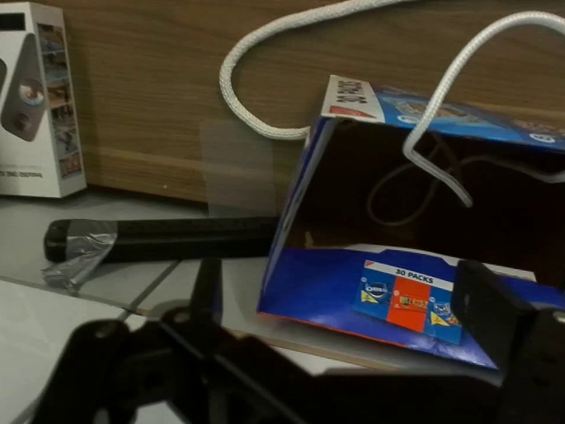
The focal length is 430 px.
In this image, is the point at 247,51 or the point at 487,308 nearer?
the point at 487,308

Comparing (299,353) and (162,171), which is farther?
(162,171)

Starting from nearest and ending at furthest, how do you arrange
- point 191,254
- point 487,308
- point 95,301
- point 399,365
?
point 487,308
point 399,365
point 95,301
point 191,254

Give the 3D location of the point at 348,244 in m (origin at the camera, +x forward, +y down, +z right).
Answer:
(0.396, 0.029, 0.059)

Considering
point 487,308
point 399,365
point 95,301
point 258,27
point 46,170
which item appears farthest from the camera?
point 46,170

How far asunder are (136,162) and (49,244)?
19.8 centimetres

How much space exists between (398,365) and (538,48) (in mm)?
355

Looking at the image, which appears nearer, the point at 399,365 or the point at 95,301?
the point at 399,365

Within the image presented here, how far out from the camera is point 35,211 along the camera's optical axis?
0.542 m

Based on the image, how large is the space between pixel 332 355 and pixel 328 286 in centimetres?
5.4

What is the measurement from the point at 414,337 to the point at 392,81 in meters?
0.291

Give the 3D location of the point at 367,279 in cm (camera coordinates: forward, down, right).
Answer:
(36.1, 5.6, 7.0)

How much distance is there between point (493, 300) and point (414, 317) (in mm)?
216

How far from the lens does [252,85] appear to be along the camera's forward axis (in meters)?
0.521

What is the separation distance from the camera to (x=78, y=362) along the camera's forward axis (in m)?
0.092

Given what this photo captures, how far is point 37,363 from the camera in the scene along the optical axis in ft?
0.954

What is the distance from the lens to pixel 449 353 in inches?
12.91

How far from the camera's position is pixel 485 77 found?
1.564ft

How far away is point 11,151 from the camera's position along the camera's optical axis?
1.770 ft

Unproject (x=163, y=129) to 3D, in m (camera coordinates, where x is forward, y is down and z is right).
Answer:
(0.556, -0.108, -0.155)

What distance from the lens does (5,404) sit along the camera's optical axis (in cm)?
25.5

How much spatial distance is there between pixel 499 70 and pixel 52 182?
54.5 centimetres

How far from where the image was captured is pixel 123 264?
43.8 centimetres
